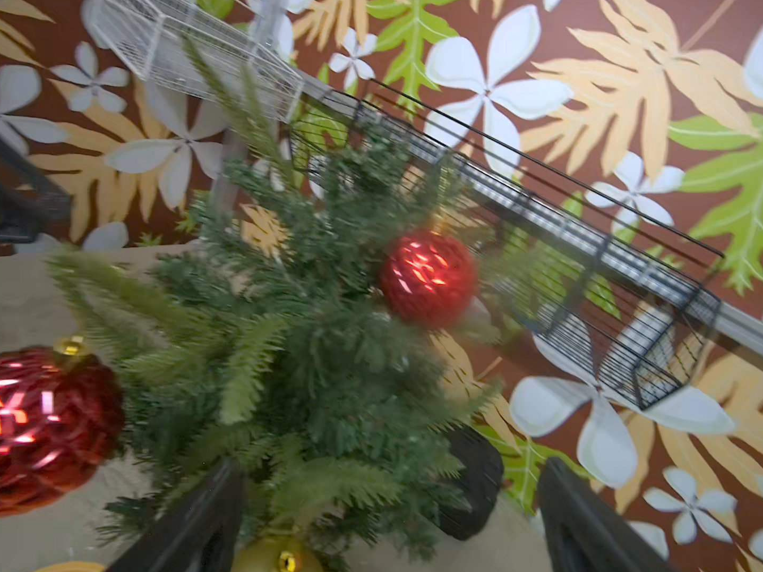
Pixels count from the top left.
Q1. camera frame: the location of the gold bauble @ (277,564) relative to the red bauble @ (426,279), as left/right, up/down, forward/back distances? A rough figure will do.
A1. 0.07 meters left, 0.12 meters down, 0.03 meters back

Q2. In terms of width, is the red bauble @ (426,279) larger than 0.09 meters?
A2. no

